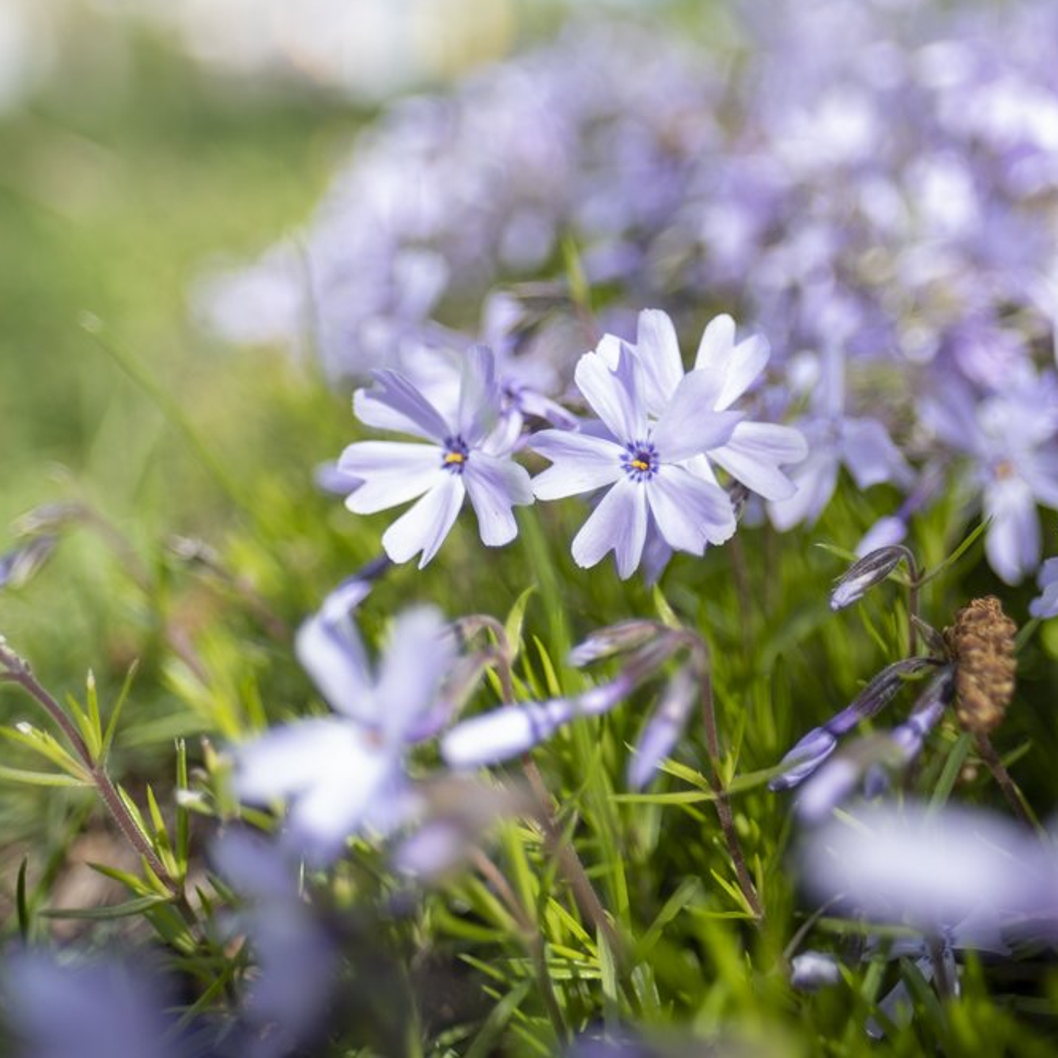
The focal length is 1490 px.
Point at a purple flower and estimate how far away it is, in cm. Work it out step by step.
Location: (353, 735)
Edge pixels: (290, 839), (427, 608)
Size in the image = sqrt((427 - 290)**2 + (839 - 608)**2) = 269 px
Actual size ~ 1.9 cm
Distance = focal length * actual size / size in the image = 1490 * 1.9 / 269 = 10.5 cm
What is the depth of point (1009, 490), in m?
0.16
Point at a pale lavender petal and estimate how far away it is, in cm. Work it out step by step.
Location: (929, 866)
Edge pixels: (805, 859), (1047, 872)
Size in the image = sqrt((1047 - 805)**2 + (872 - 859)**2) = 242 px
Actual size ~ 1.5 cm
Distance = focal length * actual size / size in the image = 1490 * 1.5 / 242 = 9.2 cm
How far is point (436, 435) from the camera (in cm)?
13.8
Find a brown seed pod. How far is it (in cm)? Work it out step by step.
Location: (982, 665)
Edge pixels: (982, 599), (982, 734)
Size in the image = 734 - 599 = 135 px
Actual size ~ 1.1 cm
Distance = focal length * actual size / size in the image = 1490 * 1.1 / 135 = 12.1 cm
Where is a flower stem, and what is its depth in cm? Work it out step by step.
Location: (724, 801)
Edge pixels: (705, 657), (758, 923)
Size in the image = sqrt((758 - 705)**2 + (923 - 657)**2) = 271 px
Actual size ~ 2.3 cm
Distance = focal length * actual size / size in the image = 1490 * 2.3 / 271 = 12.6 cm
